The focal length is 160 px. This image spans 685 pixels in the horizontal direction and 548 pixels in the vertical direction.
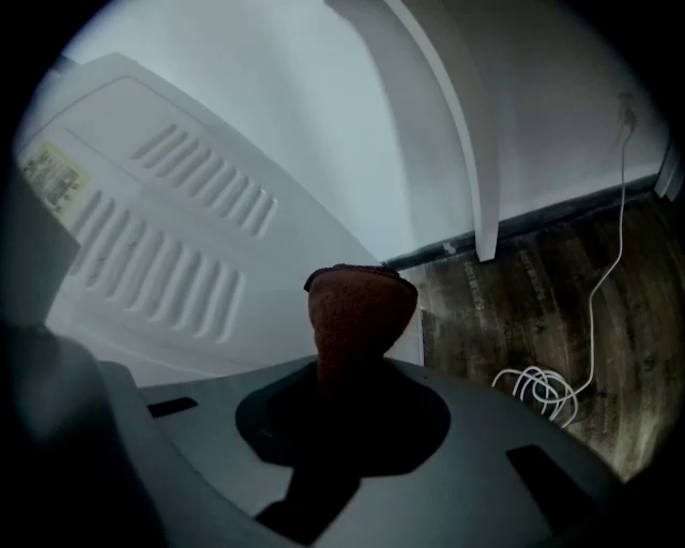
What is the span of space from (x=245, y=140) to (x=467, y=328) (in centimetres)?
75.7

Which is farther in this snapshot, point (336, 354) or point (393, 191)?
point (393, 191)

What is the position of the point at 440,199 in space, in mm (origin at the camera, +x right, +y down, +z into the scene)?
(242, -196, 359)

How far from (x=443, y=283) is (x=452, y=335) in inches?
7.17

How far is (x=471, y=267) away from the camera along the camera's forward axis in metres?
0.472

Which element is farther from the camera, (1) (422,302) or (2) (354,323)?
(1) (422,302)

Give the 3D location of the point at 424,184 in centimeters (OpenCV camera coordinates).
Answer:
(18.5, -21.7, 33.2)

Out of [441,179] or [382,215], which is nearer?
[441,179]

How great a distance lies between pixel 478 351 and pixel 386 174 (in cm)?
53.4

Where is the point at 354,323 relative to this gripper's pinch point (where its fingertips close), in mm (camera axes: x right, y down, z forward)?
(11, -28, -25)

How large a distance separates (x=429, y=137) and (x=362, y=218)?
0.264m

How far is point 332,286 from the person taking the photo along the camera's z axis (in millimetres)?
93

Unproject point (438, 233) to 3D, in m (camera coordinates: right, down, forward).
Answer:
(0.291, -0.133, 0.463)

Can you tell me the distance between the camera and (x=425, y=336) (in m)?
0.484

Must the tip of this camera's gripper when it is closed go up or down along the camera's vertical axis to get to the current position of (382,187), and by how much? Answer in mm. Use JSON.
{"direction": "up", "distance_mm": 266}

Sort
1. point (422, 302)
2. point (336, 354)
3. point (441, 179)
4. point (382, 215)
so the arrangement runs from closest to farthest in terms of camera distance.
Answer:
point (336, 354)
point (441, 179)
point (382, 215)
point (422, 302)

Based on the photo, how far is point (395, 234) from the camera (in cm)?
49.2

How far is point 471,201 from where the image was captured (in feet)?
1.127

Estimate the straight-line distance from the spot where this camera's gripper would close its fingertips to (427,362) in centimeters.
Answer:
48.0

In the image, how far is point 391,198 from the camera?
0.380 m

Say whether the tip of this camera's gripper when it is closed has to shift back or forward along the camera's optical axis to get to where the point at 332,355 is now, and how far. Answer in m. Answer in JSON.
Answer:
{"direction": "back", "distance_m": 0.027}

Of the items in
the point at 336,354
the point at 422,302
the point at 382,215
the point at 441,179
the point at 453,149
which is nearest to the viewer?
the point at 336,354

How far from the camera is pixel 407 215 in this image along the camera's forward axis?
42.0 cm

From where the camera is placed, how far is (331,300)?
89 millimetres

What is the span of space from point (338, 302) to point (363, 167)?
0.345 meters

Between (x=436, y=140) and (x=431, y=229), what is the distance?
26.1 cm

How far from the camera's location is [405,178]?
1.072ft
